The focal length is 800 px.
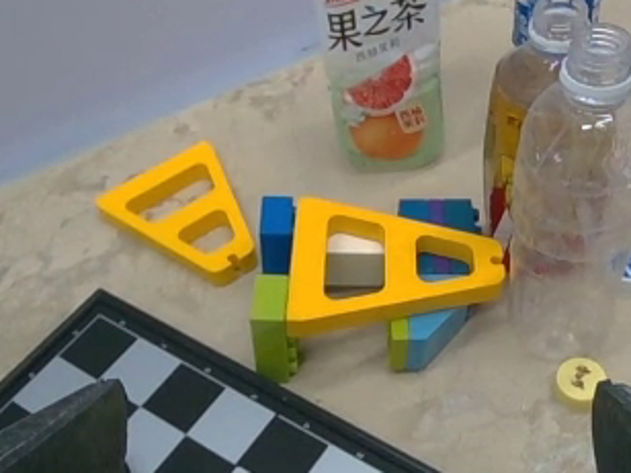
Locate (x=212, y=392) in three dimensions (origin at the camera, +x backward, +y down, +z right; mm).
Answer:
(-460, 89, -58)

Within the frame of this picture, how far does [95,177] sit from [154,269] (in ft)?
0.39

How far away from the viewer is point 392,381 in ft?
1.54

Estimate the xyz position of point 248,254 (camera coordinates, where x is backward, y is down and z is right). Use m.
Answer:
(-0.540, 0.013, -0.043)

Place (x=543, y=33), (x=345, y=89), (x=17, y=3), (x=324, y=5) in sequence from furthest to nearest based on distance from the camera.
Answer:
(x=17, y=3) → (x=345, y=89) → (x=324, y=5) → (x=543, y=33)

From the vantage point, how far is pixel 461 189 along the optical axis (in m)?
0.57

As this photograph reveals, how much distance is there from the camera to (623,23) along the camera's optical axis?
0.68 metres

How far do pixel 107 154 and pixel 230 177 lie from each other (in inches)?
4.38

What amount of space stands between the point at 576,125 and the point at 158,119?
420 mm

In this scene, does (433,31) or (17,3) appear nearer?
(433,31)

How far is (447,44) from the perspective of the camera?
69.2cm

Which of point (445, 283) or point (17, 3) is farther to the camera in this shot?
point (17, 3)

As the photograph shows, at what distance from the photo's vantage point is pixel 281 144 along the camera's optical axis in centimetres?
63.3

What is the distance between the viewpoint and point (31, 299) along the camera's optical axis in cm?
56.0

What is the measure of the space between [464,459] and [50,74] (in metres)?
0.44

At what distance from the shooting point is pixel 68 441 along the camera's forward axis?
0.412 ft

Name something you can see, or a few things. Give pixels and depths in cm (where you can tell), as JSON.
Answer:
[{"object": "clear bottle", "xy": [576, 193]}, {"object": "orange-label bottle", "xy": [502, 142]}, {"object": "yellow cap", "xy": [578, 379], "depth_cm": 43.9}]

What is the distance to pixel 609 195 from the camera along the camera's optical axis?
355 millimetres
